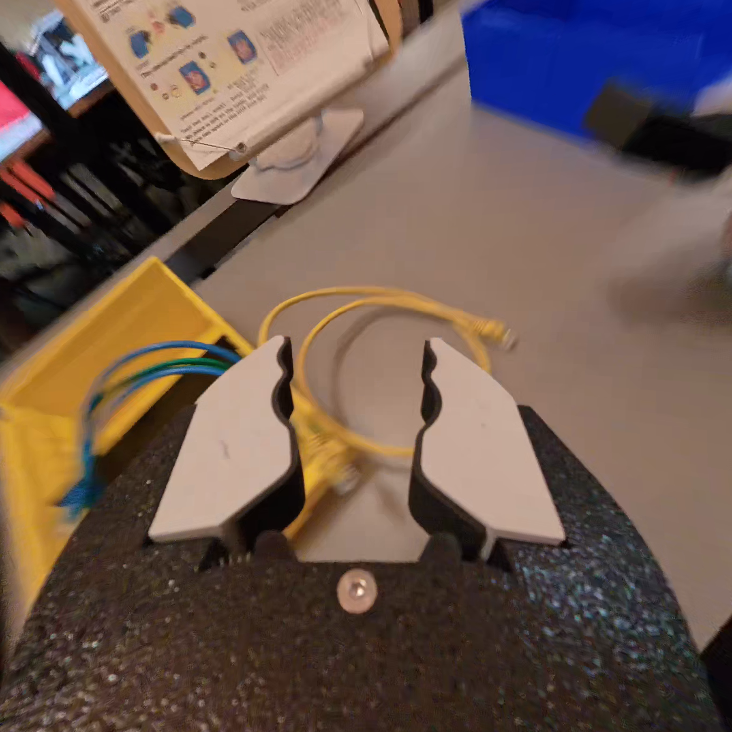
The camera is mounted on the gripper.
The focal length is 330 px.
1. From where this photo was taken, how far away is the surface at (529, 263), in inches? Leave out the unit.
13.0
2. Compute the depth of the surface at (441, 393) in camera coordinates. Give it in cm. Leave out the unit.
9.5
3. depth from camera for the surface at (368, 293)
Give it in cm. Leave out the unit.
37.2
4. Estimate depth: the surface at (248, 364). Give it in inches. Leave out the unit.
4.2
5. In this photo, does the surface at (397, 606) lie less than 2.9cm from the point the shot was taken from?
No.
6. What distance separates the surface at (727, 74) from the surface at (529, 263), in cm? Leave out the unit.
19.4
